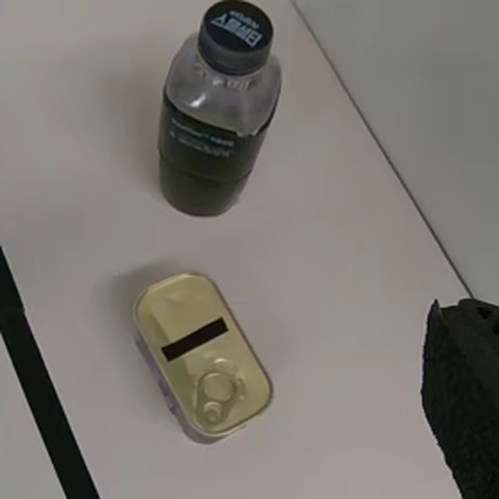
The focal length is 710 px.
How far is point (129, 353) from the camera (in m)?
0.464
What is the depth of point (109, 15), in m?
0.572
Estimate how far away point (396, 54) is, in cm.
51.8
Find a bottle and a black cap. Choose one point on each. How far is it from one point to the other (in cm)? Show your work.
Bottle: at (224, 79), depth ≈ 38.9 cm
Black cap: at (236, 34), depth ≈ 37.5 cm
Gap across the image ≈ 2.1 cm
Depth gap = 38.9 − 37.5 = 1.4 cm
Straight-line distance = √(gap across the image² + depth gap²) = √(2.1² + 1.4²) = 2.5 cm
